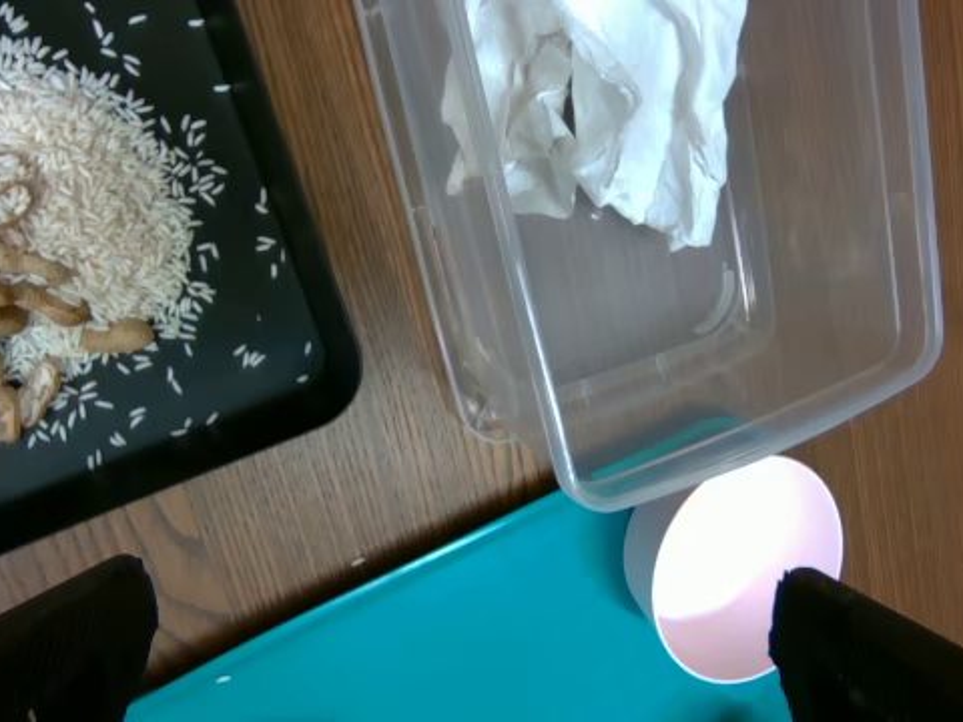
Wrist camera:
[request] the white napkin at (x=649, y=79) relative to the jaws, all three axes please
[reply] 71 mm right, 60 mm up and 204 mm forward to get there.
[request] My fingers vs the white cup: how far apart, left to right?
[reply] Roughly 146 mm right for the white cup.
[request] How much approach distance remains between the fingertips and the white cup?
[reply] That'd be 220 mm.
